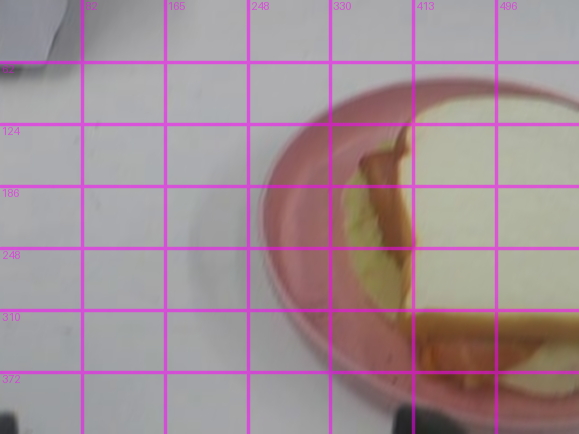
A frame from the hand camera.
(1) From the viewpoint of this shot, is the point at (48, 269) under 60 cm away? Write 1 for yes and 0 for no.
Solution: 1
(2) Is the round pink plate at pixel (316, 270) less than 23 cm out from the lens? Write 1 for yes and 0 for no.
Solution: 0
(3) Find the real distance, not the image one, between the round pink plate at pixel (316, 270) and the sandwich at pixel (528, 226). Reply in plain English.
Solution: Roughly 9.9 cm in a straight line.
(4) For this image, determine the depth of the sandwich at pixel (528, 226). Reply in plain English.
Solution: Somewhere near 39.5 cm.
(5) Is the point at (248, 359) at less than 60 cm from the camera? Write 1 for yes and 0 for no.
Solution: 1
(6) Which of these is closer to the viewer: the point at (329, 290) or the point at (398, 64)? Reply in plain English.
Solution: Closer: the point at (329, 290)
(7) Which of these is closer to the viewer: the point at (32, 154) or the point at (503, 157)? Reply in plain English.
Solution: The point at (503, 157) is the nearer one.
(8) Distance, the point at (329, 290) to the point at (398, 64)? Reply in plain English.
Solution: Straight line: 19.0 cm.
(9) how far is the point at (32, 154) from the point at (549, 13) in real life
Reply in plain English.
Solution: It's about 34.1 cm.
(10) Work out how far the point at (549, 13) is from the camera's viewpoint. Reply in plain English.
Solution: It's 59.4 cm away.
